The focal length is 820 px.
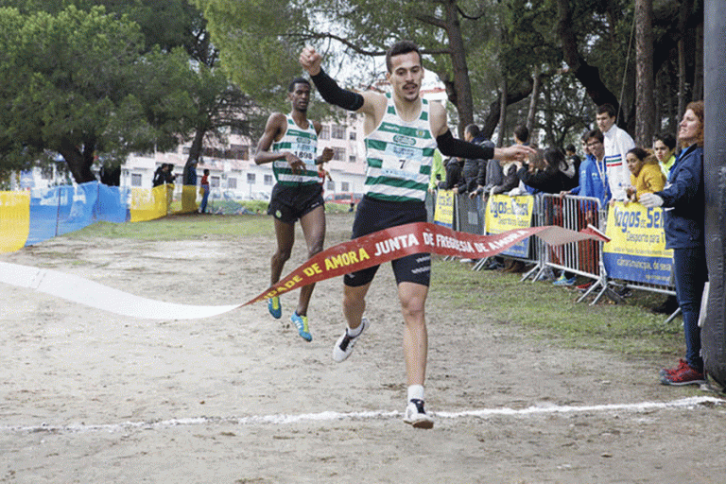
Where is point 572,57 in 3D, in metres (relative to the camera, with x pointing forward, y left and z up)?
(20.17, -5.16, 4.55)

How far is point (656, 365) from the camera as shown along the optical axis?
22.6ft

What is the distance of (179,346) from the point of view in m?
7.65

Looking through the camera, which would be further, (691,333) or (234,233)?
(234,233)

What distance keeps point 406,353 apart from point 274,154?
2817 mm

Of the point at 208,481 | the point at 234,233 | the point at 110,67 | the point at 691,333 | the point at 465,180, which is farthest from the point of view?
the point at 110,67

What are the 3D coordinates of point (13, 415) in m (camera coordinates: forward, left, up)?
(5.23, 2.23, -1.11)

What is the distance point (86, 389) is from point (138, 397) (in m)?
0.50

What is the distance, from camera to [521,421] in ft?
16.9

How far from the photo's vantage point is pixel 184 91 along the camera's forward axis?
3794 cm

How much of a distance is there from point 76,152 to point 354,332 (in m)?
33.1

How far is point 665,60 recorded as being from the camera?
23.6 metres

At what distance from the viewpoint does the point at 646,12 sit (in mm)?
13484

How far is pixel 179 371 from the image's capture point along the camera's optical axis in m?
6.59

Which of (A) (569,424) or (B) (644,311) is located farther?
(B) (644,311)

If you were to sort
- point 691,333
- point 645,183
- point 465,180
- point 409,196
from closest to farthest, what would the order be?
1. point 409,196
2. point 691,333
3. point 645,183
4. point 465,180

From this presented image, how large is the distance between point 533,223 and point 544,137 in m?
29.7

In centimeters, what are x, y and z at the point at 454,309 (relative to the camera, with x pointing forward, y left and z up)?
(1005, -112, -83)

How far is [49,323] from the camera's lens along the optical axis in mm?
8789

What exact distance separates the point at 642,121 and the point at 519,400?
9509 millimetres

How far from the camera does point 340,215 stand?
132 feet

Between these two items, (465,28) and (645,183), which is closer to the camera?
(645,183)

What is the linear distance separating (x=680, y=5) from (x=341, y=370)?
1686 centimetres
